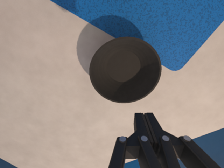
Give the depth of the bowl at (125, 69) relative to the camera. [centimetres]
Approximately 23.2 cm.

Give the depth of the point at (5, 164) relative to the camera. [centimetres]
Approximately 175.0 cm.

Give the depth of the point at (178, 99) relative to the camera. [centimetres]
Approximately 26.8 cm.

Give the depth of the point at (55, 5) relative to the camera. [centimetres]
Approximately 18.8 cm.

